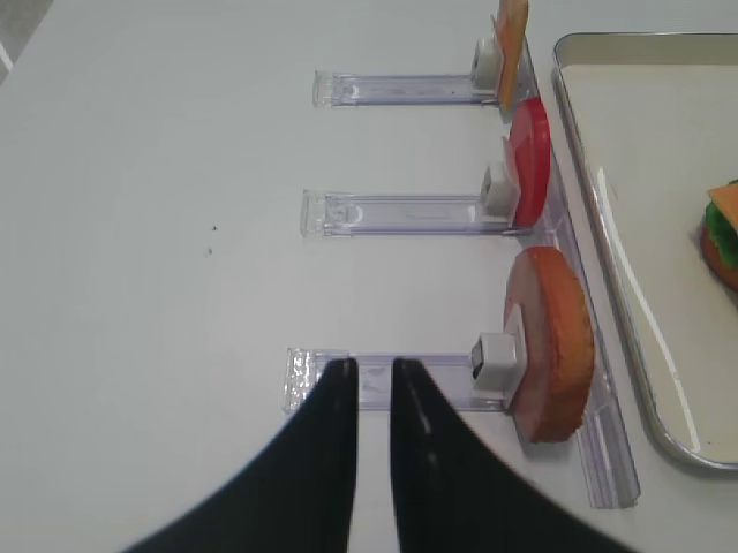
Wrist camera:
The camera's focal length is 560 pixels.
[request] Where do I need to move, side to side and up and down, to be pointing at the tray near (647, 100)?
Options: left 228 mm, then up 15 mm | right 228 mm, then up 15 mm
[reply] right 228 mm, then up 15 mm
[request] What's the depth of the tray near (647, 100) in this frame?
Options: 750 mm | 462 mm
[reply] 462 mm
